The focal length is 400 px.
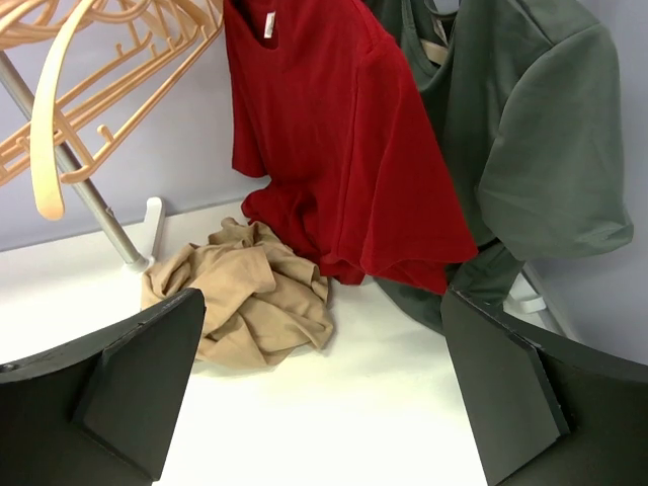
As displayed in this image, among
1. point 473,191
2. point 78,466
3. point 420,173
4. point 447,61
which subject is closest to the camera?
point 78,466

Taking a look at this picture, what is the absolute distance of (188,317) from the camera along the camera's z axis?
137 millimetres

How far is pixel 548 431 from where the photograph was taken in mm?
80

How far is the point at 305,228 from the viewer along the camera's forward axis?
56.3 cm

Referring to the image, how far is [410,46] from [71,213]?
696 mm

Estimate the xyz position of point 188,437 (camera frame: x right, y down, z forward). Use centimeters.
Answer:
(-15.0, 22.4, 45.2)

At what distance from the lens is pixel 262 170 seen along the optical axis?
0.719 m

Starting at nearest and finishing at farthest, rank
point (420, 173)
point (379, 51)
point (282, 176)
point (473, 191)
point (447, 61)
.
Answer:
point (379, 51) → point (420, 173) → point (447, 61) → point (473, 191) → point (282, 176)

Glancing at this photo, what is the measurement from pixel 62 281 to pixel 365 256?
59.9 cm

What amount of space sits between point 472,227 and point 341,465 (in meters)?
0.285

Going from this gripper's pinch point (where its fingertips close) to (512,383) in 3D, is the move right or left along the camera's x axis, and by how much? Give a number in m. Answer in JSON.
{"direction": "right", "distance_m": 0.046}

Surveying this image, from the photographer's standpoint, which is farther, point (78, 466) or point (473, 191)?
point (473, 191)

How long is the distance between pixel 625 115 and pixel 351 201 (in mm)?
264

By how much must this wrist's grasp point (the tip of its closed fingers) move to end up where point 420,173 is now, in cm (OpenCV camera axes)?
(7.2, -7.0, 14.0)

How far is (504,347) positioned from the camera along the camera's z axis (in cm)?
9.8

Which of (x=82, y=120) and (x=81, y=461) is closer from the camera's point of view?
(x=81, y=461)

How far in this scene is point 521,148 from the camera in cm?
33.7

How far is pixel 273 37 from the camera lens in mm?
445

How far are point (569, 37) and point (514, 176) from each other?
0.384 ft

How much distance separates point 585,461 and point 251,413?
440mm

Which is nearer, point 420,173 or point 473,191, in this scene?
point 420,173

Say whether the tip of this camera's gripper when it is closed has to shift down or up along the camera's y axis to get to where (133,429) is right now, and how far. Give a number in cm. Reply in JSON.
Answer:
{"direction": "down", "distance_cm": 2.5}

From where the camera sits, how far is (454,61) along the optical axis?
0.361 m

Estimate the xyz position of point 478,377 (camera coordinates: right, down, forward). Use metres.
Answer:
(0.046, 0.039, 0.115)

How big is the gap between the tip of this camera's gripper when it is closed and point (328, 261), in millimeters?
356

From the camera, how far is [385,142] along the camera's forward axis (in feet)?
0.936

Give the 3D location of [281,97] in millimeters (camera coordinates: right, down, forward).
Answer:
(-47, -176, 488)
